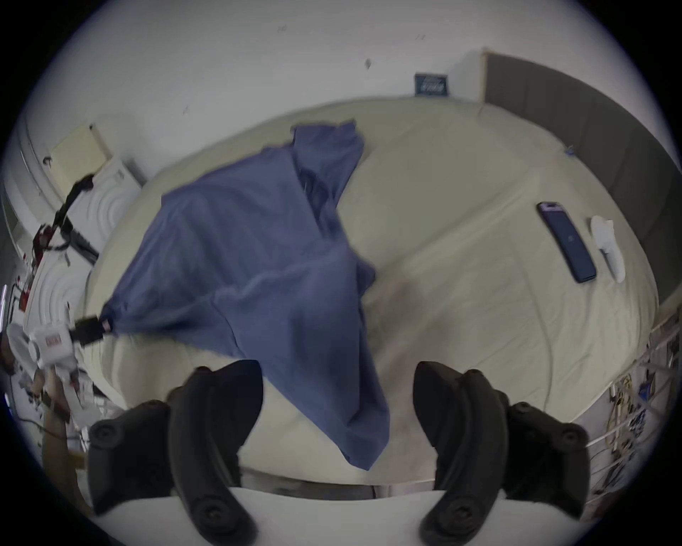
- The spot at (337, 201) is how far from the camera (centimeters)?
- 27.9 cm
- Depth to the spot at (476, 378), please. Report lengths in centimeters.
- 6.5 cm
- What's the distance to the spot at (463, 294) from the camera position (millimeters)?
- 182 mm
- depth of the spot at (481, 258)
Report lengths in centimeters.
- 19.8 cm
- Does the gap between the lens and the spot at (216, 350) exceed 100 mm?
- yes
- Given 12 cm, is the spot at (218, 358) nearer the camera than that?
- no
